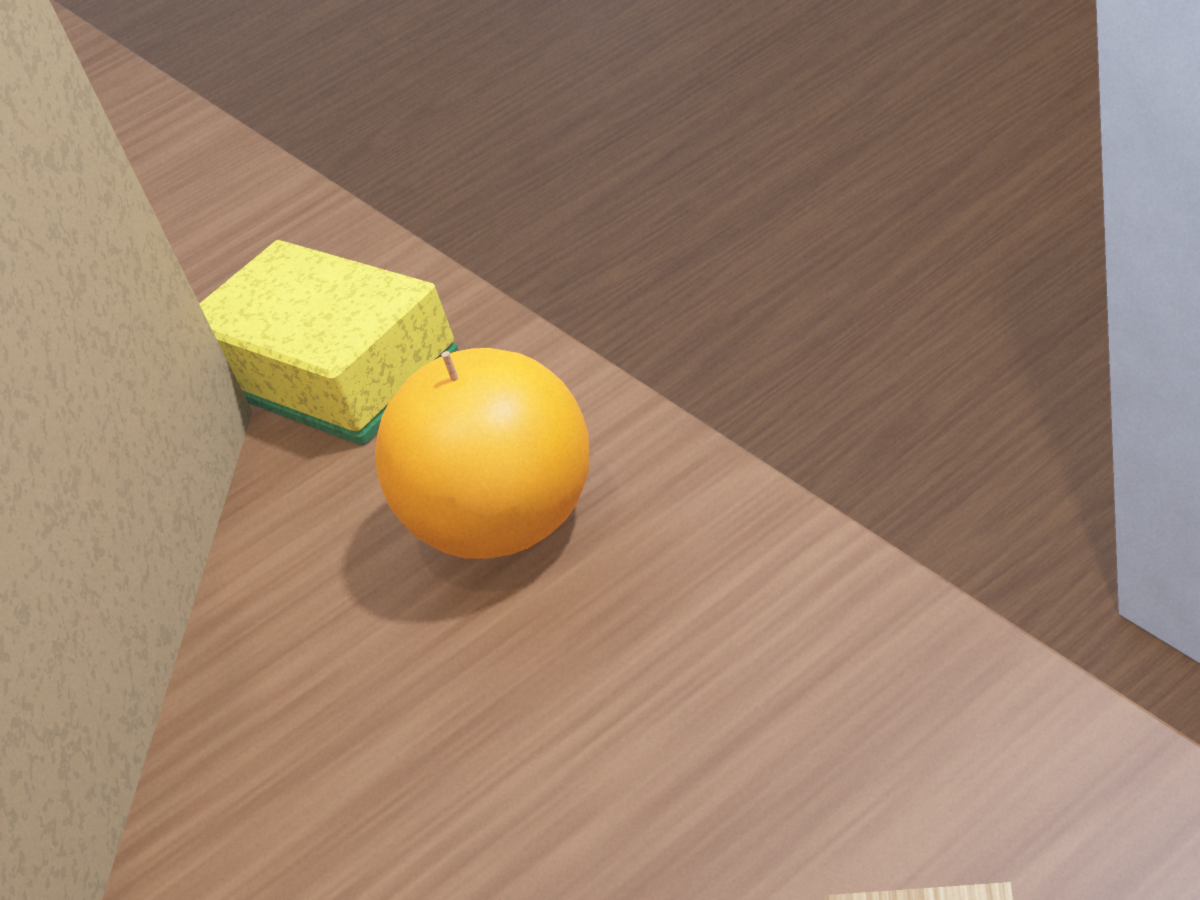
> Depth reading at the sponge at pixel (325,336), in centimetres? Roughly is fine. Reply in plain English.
Around 60 cm.
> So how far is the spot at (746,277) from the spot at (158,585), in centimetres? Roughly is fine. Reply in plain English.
Straight line: 154 cm.
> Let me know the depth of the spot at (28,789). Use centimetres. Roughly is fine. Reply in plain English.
Around 45 cm.
